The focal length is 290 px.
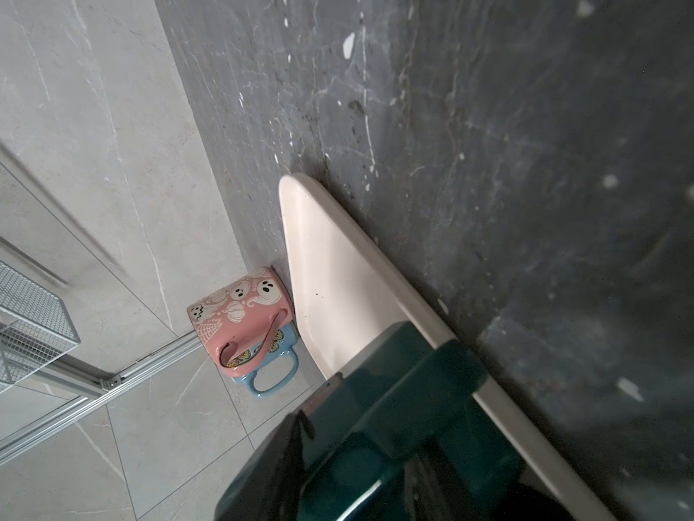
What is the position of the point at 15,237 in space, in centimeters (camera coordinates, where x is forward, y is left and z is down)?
(42.1, 46.7, -3.1)

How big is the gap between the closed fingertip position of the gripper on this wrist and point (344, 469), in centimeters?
1.1

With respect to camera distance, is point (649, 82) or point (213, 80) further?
point (213, 80)

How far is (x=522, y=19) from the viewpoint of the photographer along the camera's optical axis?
6.1 centimetres

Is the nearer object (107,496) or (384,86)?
(384,86)

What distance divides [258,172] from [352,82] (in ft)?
0.594

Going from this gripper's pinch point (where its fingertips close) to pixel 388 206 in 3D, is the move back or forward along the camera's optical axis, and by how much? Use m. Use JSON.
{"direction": "forward", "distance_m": 0.034}

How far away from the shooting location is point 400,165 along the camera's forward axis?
4.37 inches

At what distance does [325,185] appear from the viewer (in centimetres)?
17.1

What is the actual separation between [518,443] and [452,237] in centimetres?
7.0

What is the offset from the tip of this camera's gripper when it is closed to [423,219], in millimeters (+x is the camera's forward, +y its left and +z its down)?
(19, -29, -65)

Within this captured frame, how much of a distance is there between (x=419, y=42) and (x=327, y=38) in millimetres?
48

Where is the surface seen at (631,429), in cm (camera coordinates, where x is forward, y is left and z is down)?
(8.0, -7.9, 4.4)

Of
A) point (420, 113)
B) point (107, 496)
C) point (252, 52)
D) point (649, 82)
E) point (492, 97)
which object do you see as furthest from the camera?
point (107, 496)

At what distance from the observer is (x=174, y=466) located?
26.87 inches

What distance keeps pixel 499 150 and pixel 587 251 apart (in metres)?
0.032

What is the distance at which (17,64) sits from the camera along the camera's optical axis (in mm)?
315

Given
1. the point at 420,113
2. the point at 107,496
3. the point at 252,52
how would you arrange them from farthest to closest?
the point at 107,496
the point at 252,52
the point at 420,113

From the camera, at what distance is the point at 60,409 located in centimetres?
70.6

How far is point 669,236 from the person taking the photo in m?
0.056

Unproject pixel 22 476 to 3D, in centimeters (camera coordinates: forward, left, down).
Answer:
(65.6, 71.6, 44.7)

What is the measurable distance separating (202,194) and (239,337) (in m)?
0.301

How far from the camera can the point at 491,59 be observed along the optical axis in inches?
2.72

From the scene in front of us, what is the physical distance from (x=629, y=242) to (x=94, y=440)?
3.278 ft

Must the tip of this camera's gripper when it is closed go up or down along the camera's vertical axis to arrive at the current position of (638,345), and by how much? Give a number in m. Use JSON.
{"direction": "up", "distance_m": 0.031}

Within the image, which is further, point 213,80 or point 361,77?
point 213,80

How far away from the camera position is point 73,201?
0.433 metres
